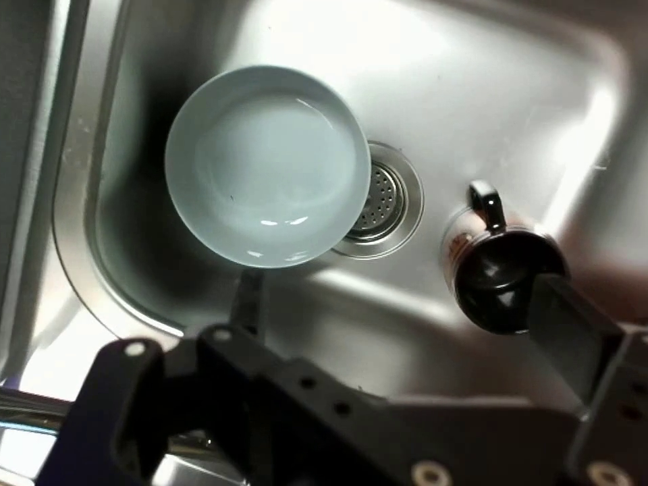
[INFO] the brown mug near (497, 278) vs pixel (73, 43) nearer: Pixel (73, 43)
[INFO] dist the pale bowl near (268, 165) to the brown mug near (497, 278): 238 millimeters
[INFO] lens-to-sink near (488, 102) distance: 467 millimeters
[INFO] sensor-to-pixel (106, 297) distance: 383 millimeters
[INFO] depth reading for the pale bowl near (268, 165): 493 millimeters
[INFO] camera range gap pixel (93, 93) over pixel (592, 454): 268 millimeters
